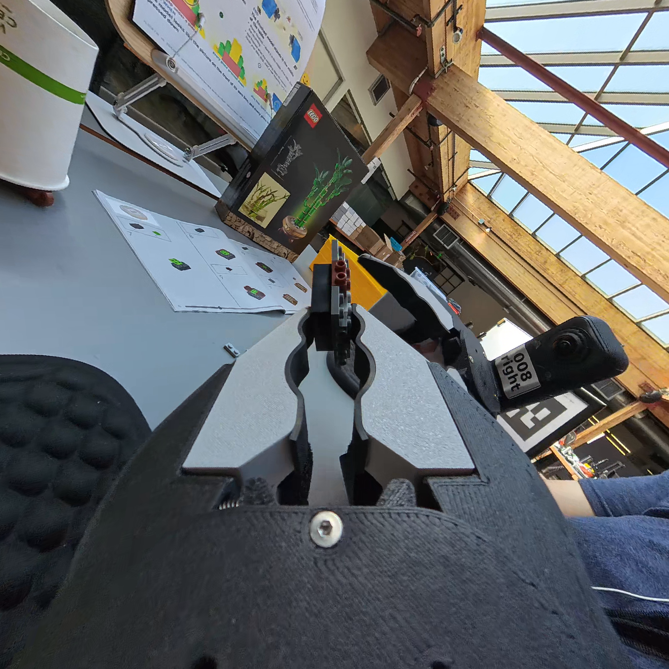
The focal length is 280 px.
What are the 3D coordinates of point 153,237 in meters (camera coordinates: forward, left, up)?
(0.325, 0.209, 0.112)

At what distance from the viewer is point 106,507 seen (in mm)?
57

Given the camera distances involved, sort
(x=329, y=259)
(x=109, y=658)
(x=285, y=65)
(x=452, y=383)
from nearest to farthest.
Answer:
(x=109, y=658) < (x=452, y=383) < (x=285, y=65) < (x=329, y=259)

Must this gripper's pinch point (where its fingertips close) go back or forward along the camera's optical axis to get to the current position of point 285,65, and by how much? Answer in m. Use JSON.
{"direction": "forward", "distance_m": 0.380}

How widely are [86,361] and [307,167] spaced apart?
491mm

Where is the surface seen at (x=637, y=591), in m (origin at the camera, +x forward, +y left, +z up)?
(0.205, -0.221, -0.187)

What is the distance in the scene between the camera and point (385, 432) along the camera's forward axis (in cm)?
7.2

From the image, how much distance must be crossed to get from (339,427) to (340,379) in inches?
3.43

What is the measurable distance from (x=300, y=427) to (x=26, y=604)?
4.50 inches

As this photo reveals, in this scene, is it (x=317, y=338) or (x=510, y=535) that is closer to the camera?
(x=510, y=535)

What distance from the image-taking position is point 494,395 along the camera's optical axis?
0.231m

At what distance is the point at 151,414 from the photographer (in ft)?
0.602

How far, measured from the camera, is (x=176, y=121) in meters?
3.268

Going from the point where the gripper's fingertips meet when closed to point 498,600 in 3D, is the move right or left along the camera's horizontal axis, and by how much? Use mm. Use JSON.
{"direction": "right", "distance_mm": 25}

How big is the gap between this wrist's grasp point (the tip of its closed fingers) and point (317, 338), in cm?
2.8

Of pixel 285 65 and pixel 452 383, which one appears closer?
pixel 452 383

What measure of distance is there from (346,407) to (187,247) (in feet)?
0.983

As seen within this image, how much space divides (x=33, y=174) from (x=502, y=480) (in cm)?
34.7

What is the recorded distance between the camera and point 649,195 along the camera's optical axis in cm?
426.2

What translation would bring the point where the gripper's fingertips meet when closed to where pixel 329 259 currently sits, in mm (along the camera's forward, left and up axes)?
(577, 12, 181)

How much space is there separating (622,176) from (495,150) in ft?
7.683

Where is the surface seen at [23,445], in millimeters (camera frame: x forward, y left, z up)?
(118, 130, -46)

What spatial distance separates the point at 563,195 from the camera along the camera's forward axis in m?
3.688

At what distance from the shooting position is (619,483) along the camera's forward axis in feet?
1.078

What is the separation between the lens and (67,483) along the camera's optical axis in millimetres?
119

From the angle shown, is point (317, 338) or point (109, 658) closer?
point (109, 658)

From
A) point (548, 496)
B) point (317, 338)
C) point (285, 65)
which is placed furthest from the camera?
point (285, 65)
